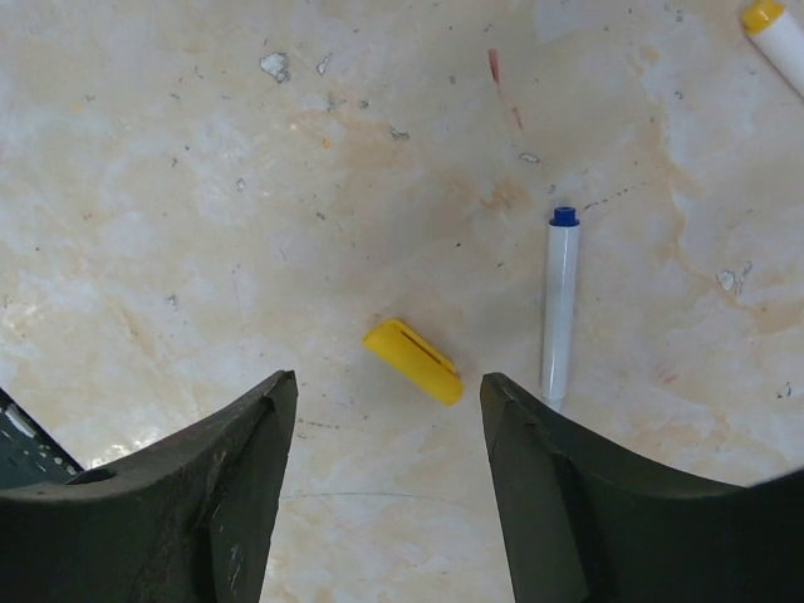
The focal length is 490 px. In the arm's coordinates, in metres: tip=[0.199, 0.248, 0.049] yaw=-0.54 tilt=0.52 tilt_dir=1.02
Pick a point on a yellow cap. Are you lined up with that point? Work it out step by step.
Yellow cap: pixel (392, 339)
Where the gripper would land: (390, 331)
Gap right in the picture: about 0.001 m
Gap up in the picture: about -0.003 m
Picture right, in the arm's axes = (cos(yaw), sin(yaw)) = (cos(-0.54), sin(-0.54)) = (0.858, -0.514)
Picture up, in the arm's axes = (-sin(yaw), cos(yaw)) = (0.514, 0.858)
Move = gap right * picture right + gap up * picture up = 0.001 * (0.858, -0.514) + (-0.003) * (0.514, 0.858) = (-0.001, -0.003) m
Target = tip + move = (0.199, 0.248) + (-0.001, -0.003) = (0.198, 0.245) m
Length of the move = sqrt((-0.001)^2 + (-0.003)^2) = 0.003 m
Lined up (within 0.02 m)? 0.003 < 0.02, so yes
